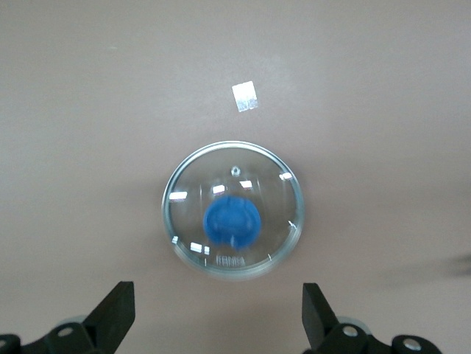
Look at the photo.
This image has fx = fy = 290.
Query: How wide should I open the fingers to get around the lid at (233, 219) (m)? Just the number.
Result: 0.175
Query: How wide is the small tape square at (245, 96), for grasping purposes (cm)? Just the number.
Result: 2.6
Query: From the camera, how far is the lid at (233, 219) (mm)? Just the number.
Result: 329
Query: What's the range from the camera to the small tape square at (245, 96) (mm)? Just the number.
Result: 332
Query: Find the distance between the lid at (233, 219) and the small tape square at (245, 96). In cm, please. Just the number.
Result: 14.2
